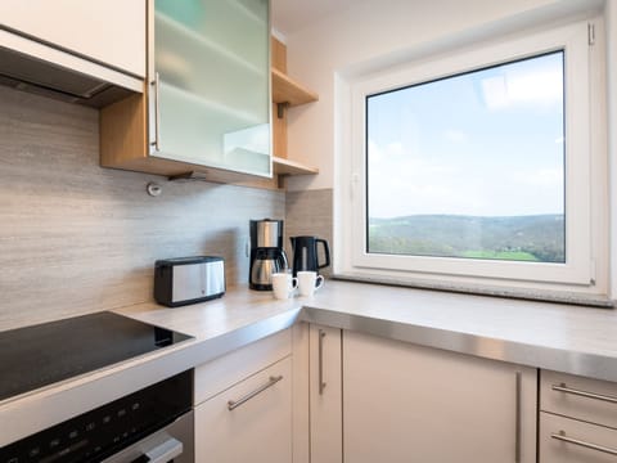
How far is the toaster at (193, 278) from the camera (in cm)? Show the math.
Opposite edges: (153, 284), (225, 277)
Physical size ≈ 26.5 cm
Size in the image = sqrt((225 - 153)^2 + (284 - 277)^2) = 72 px
Focal length ≈ 320 px
Distance from the camera = focal length * physical size / size in the image = 320 * 26.5 / 72 = 117.8 cm
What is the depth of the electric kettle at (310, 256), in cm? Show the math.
Opposite edges: (292, 255), (330, 255)
Physical size ≈ 18.3 cm
Size in the image = 330 - 292 = 38 px
Distance from the camera = focal length * physical size / size in the image = 320 * 18.3 / 38 = 154.1 cm
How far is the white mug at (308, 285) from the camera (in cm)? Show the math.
Opposite edges: (296, 280), (324, 280)
Physical size ≈ 11.3 cm
Size in the image = 324 - 296 = 28 px
Distance from the camera = focal length * physical size / size in the image = 320 * 11.3 / 28 = 129.1 cm
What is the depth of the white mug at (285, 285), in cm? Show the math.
Opposite edges: (284, 272), (284, 300)
Physical size ≈ 10.9 cm
Size in the image = 300 - 272 = 28 px
Distance from the camera = focal length * physical size / size in the image = 320 * 10.9 / 28 = 124.6 cm
